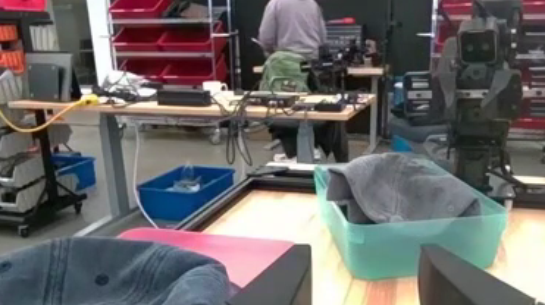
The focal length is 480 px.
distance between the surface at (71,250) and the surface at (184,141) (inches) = 174.7
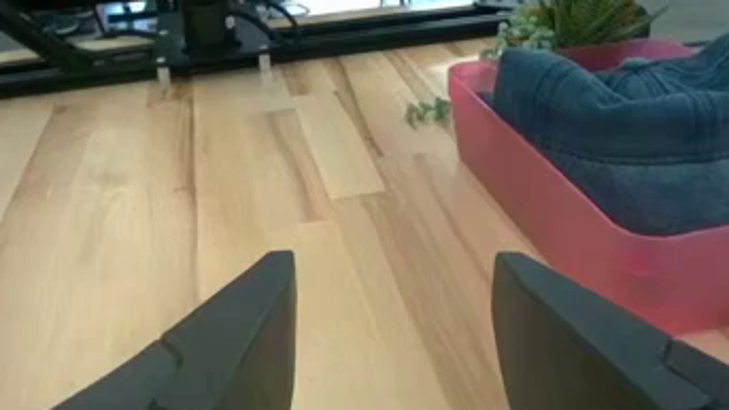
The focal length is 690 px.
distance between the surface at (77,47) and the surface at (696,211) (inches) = 24.1
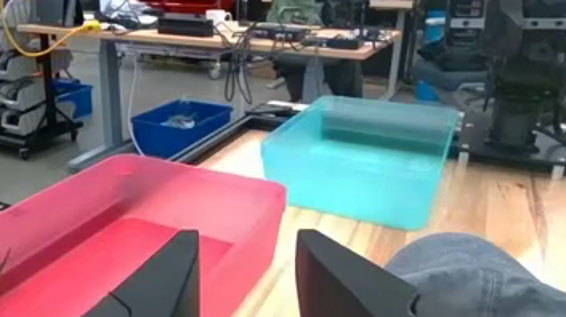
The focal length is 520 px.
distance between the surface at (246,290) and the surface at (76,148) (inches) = 119.7
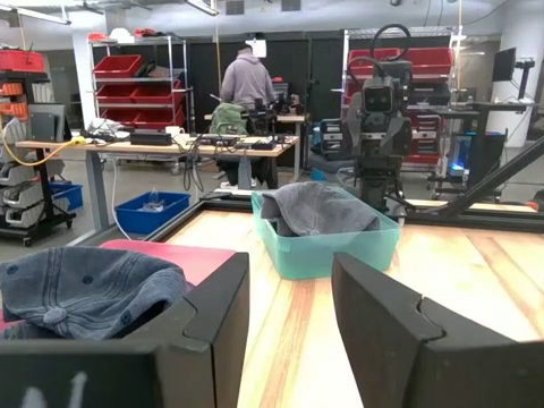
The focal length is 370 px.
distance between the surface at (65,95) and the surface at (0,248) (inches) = 122.7
